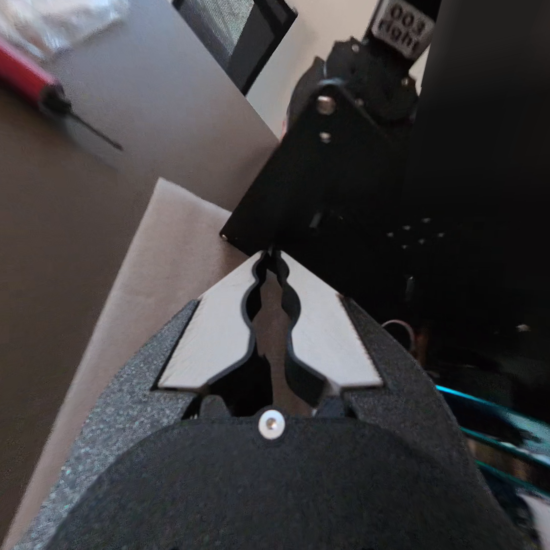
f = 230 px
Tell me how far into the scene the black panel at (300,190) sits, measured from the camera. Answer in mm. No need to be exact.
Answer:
104 millimetres
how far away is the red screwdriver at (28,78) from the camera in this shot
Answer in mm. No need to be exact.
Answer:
123 millimetres
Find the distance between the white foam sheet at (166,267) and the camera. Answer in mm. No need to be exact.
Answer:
148 millimetres
